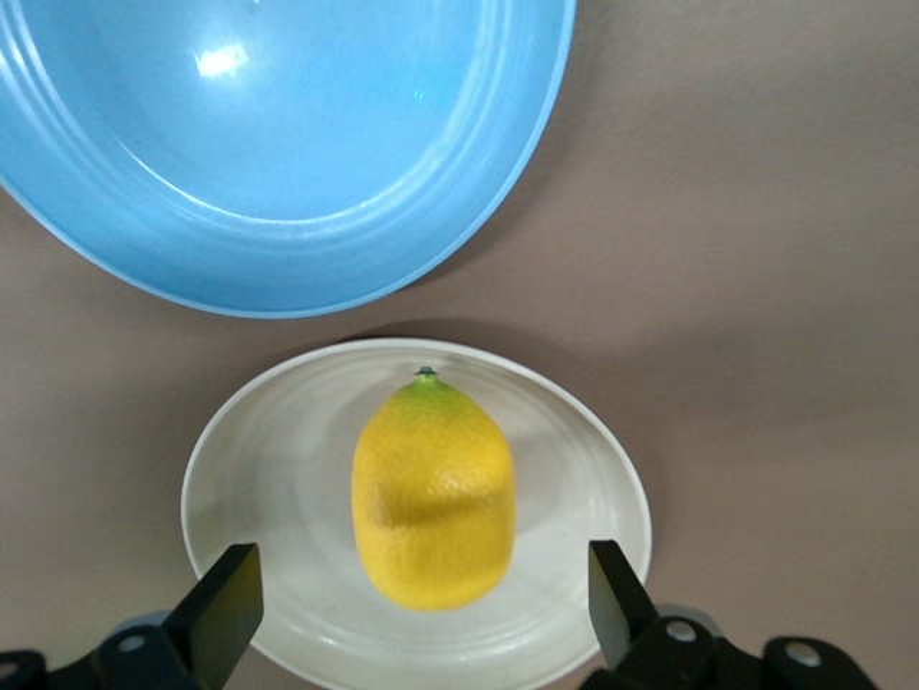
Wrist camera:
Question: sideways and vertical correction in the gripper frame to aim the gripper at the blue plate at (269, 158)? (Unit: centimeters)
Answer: 5.3 to the left / 11.9 up

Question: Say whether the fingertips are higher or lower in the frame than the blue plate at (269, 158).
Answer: lower

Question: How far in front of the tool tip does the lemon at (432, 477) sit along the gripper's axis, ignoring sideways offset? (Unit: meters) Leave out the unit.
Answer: 0.017

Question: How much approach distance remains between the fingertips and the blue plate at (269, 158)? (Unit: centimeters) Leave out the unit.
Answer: 3.4

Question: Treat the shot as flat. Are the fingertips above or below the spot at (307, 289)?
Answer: below

